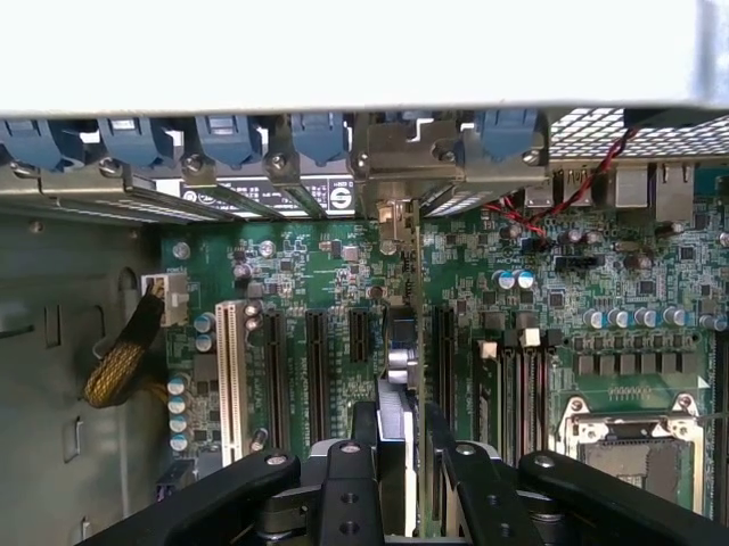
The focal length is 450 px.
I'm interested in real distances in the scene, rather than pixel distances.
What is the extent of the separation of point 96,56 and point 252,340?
168mm

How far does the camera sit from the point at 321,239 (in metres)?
0.218

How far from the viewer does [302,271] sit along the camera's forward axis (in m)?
0.219

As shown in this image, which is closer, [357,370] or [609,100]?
[609,100]

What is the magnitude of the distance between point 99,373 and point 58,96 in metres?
0.115

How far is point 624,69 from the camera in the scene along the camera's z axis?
67 mm

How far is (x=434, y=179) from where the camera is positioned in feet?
0.363

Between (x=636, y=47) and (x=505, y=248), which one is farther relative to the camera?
(x=505, y=248)

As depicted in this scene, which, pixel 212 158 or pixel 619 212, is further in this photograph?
pixel 619 212

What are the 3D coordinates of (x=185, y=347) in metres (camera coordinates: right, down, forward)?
(-0.088, 0.034, 0.219)

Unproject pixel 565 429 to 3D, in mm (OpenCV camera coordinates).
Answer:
(99, 74, 218)

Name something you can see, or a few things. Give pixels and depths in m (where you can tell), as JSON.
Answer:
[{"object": "gpu", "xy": [400, 375]}, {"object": "motherboard", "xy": [592, 284], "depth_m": 0.221}, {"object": "blue slot latches", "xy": [319, 137], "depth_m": 0.096}]

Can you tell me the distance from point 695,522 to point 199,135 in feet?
0.389

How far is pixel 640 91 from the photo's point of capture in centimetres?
6.7

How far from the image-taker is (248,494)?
90 millimetres

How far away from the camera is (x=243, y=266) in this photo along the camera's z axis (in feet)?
0.696

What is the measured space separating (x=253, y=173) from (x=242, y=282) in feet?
0.386

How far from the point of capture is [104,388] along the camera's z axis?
0.152 meters
